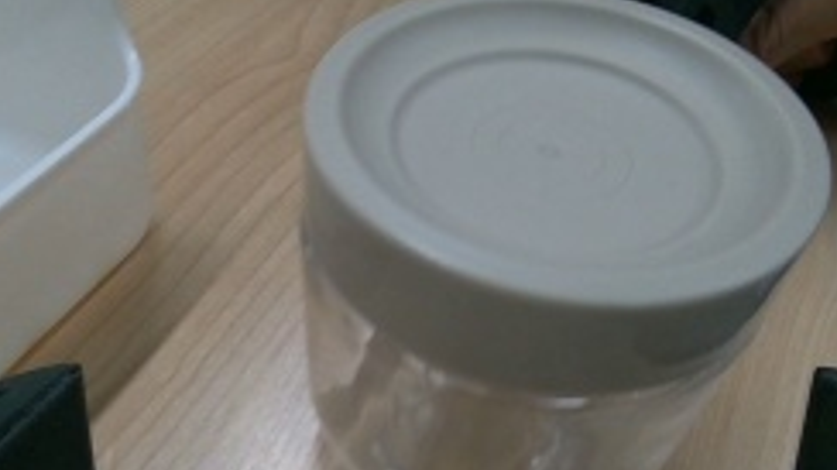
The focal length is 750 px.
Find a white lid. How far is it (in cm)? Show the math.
Location: (571, 176)
Endpoints: (310, 188), (828, 188)
Size in pixels = 828 − 310 = 518 px
Physical size ≈ 7.4 cm
Distance = focal length × physical size / size in pixels = 750 × 7.4 / 518 = 10.7 cm
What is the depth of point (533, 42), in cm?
13.1
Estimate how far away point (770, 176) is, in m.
0.110
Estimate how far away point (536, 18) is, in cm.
13.3
